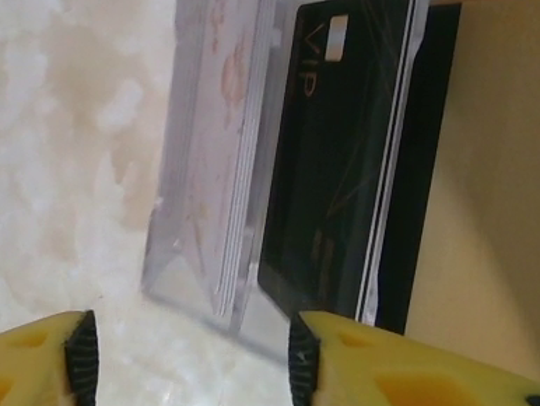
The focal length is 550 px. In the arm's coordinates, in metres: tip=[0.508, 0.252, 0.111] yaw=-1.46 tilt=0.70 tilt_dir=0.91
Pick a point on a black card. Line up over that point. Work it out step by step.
Black card: at (337, 153)
Spot straight below the gripper: (297, 276)
Gap right in the image ≈ 0.011 m
Gap up in the image ≈ 0.030 m
Image right, in the arm's axes = (cos(yaw), sin(yaw)) = (cos(-1.46), sin(-1.46)) = (0.111, -0.994)
Image up, in the arm's axes = (-sin(yaw), cos(yaw)) = (0.994, 0.111)
Move = gap right × image right + gap up × image up = 0.011 × (0.111, -0.994) + 0.030 × (0.994, 0.111) = (0.031, -0.008) m
New position = tip + move = (0.508, 0.252) + (0.031, -0.008) = (0.539, 0.244) m
Distance to move = √(0.031² + (-0.008)²) = 0.032 m
Lined up before moving (within 0.02 m)? 0.032 ≥ 0.02, so no
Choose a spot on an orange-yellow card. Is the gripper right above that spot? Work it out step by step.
Orange-yellow card: at (519, 195)
Spot straight below the gripper: (297, 276)
Gap right in the image ≈ 0.048 m
Gap up in the image ≈ 0.023 m
Image right, in the arm's axes = (cos(yaw), sin(yaw)) = (cos(-1.46), sin(-1.46)) = (0.111, -0.994)
Image up, in the arm's axes = (-sin(yaw), cos(yaw)) = (0.994, 0.111)
Move = gap right × image right + gap up × image up = 0.048 × (0.111, -0.994) + 0.023 × (0.994, 0.111) = (0.028, -0.045) m
New position = tip + move = (0.508, 0.252) + (0.028, -0.045) = (0.536, 0.207) m
Distance to move = √(0.028² + (-0.045)²) = 0.053 m
Lined up (within 0.02 m)? 0.053 ≥ 0.02, so no
